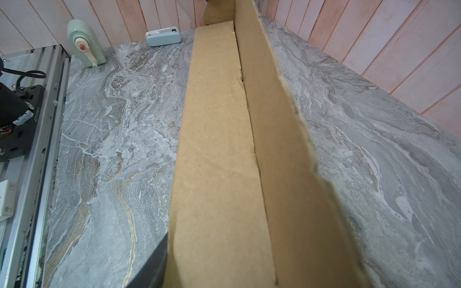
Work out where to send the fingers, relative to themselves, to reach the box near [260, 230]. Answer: 0.7 inches to the right, 1.0 inches up and 0.7 inches back in the hand's frame.
